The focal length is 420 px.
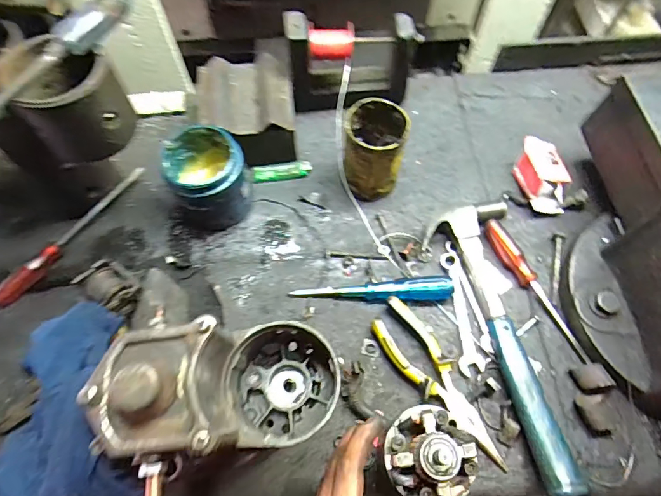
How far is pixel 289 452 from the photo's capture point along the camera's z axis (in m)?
0.460

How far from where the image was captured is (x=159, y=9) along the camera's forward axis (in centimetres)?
67.5

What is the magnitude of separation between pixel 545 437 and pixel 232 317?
14.22 inches

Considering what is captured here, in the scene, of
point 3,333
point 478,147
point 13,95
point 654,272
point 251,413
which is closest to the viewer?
point 251,413

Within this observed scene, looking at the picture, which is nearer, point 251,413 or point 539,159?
point 251,413

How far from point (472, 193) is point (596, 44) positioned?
344mm

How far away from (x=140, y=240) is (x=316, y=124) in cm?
30.2

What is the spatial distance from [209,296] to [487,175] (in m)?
0.416

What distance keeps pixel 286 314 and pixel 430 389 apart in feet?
0.615

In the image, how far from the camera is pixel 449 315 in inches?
20.09

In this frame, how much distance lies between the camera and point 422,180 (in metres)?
0.600

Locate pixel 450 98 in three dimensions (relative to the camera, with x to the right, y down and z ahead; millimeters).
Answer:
(187, -233, 656)

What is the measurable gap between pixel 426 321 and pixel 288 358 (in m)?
0.230

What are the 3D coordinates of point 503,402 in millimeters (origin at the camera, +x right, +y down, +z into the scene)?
(190, 170, 466)

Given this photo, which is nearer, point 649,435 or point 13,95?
point 13,95

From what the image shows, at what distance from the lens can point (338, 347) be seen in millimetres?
506

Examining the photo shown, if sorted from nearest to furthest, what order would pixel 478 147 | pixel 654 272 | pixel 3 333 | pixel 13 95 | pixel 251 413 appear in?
pixel 251 413, pixel 13 95, pixel 654 272, pixel 3 333, pixel 478 147

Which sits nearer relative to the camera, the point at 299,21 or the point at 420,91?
the point at 299,21

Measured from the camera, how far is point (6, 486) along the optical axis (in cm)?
40.6

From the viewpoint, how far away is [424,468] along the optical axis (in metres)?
0.308

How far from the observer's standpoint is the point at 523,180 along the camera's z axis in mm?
571

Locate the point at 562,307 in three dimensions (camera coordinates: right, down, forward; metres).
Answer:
(0.278, 0.071, 0.505)

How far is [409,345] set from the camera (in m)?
0.501
